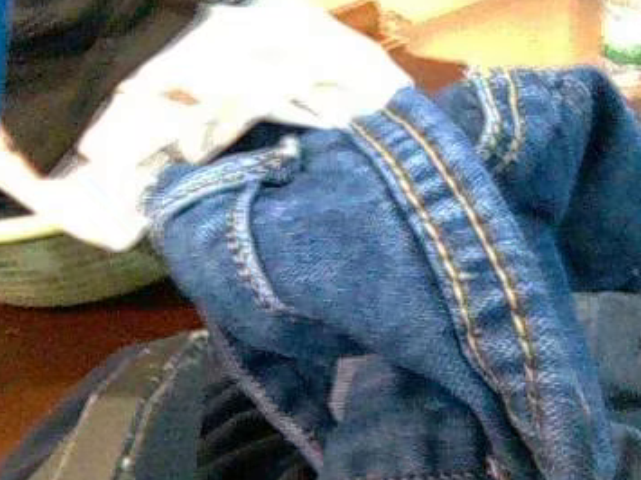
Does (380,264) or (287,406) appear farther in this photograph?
(287,406)

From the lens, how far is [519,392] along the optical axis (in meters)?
0.127

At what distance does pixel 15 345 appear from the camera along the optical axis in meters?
0.425

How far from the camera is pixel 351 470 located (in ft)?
0.557

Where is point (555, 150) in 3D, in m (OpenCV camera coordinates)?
(0.054, -0.021, 0.165)

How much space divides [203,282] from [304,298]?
0.086 feet

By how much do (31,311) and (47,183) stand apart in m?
0.125

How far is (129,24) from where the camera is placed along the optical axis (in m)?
0.404

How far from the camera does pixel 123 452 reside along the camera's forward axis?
0.079 metres

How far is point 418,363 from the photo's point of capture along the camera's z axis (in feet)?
0.451

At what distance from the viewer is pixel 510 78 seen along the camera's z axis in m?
0.172

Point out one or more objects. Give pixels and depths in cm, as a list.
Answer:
- denim jacket [475,304]: 13.2 cm

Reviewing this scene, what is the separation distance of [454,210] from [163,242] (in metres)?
0.071

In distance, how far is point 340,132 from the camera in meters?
0.165

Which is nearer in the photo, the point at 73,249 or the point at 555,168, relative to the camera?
the point at 555,168

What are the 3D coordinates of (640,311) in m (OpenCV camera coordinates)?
(0.092, 0.020, 0.203)

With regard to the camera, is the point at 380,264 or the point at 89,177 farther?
the point at 89,177
